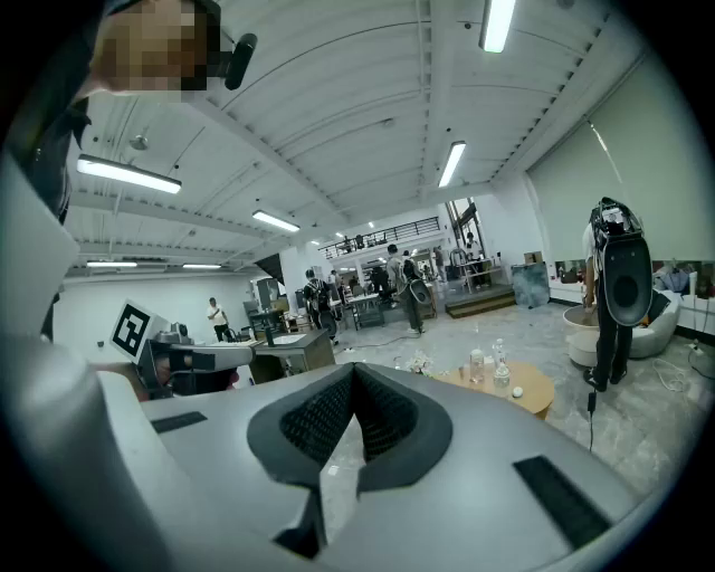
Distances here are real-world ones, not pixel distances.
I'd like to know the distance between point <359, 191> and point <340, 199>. 1.4 feet
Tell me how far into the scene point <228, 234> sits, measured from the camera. 10.6 feet
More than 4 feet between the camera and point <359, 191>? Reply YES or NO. YES
